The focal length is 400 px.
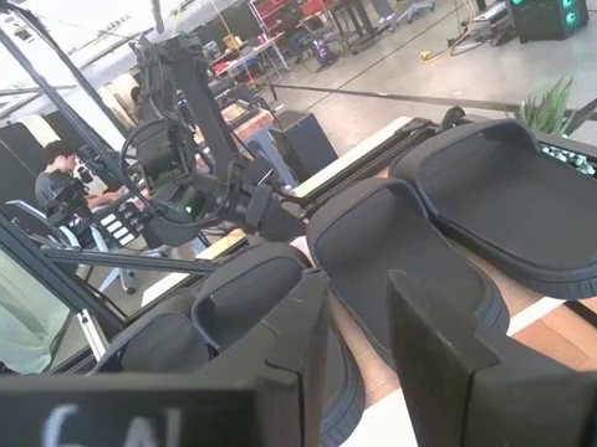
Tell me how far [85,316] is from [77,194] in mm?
1544

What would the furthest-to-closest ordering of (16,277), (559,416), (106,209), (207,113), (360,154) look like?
(16,277) → (106,209) → (360,154) → (207,113) → (559,416)

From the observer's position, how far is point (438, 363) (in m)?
0.065

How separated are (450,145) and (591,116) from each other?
2.148 metres

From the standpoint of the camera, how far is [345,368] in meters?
0.221

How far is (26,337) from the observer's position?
331.5cm

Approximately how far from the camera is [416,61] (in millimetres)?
3947

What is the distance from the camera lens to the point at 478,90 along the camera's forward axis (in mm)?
2825

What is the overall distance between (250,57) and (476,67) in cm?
240.9

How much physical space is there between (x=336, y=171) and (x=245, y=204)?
0.344m

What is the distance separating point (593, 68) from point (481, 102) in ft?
2.174

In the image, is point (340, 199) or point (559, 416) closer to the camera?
point (559, 416)

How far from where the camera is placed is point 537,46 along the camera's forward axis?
2.824 m

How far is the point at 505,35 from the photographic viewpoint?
10.816ft

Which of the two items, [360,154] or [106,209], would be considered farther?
[106,209]

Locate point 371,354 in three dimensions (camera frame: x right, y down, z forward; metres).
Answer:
(0.044, 0.079, 0.238)

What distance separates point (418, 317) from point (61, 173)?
2.454 metres

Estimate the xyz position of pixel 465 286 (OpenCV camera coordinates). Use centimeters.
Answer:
(9.5, 3.6, 21.8)

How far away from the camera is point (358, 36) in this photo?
4.486 metres

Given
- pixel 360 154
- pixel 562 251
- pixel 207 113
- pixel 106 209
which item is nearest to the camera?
pixel 562 251

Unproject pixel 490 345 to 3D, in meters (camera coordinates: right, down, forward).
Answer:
(0.030, 0.019, 0.060)

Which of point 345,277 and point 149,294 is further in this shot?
point 149,294

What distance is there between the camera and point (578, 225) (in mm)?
210
